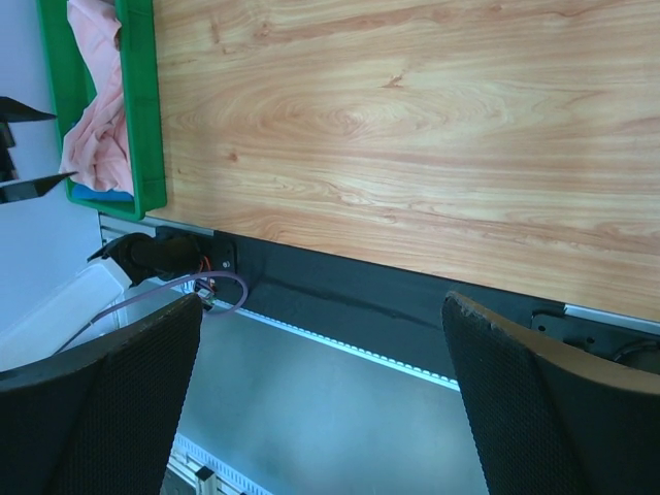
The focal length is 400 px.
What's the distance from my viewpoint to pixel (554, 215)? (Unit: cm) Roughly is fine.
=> About 36 centimetres.
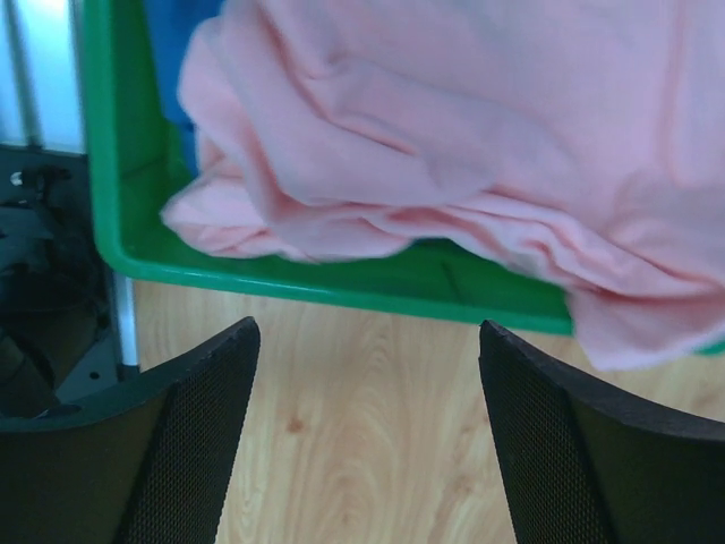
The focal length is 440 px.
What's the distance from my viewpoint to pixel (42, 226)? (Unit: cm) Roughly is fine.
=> About 25 centimetres.
